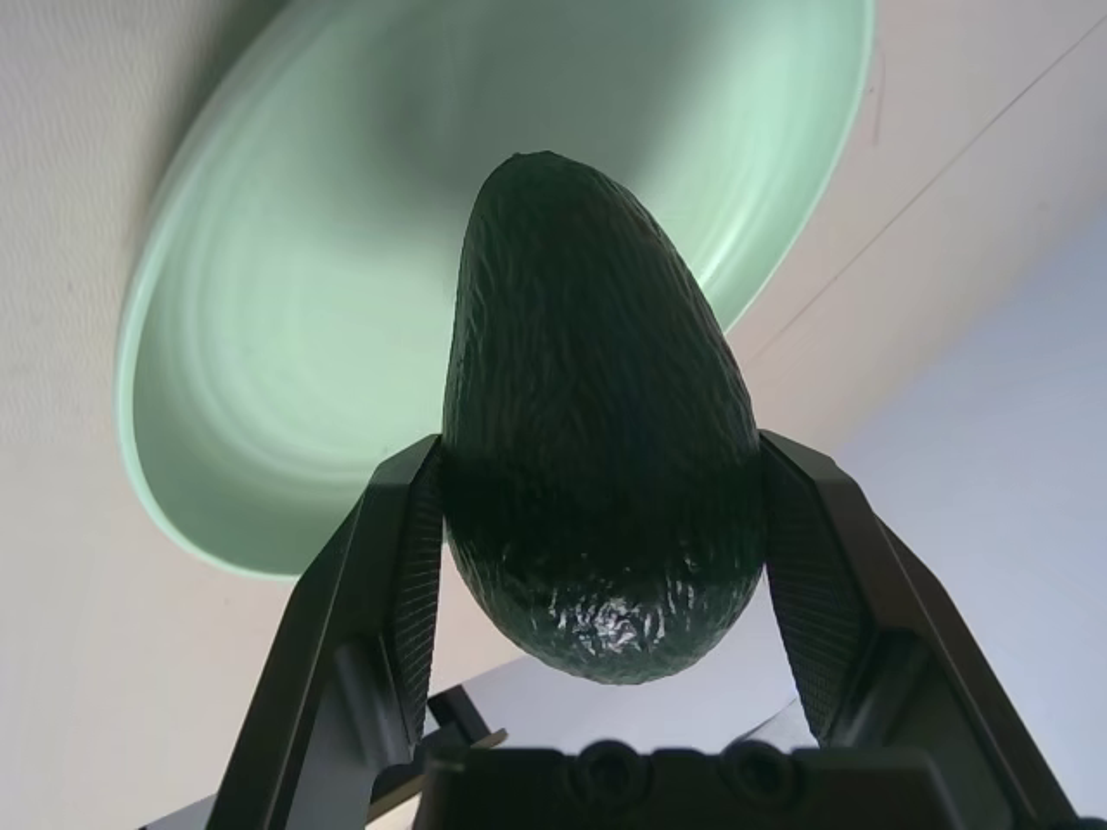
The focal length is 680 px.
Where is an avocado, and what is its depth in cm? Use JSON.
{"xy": [601, 471], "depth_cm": 9.8}
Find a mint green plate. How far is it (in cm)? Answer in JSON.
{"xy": [251, 422], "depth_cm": 16.5}
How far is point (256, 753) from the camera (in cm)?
6.5
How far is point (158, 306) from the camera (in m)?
0.129
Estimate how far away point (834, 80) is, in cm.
17.7
